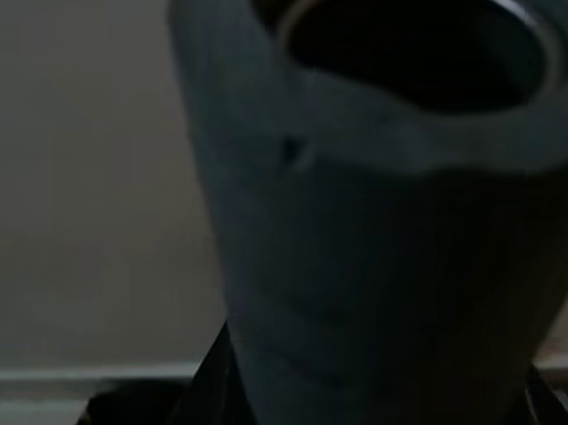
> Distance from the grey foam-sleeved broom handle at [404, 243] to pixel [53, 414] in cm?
94.8 centimeters
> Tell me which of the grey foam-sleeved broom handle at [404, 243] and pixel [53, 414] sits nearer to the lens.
the grey foam-sleeved broom handle at [404, 243]
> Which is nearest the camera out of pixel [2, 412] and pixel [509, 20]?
pixel [509, 20]
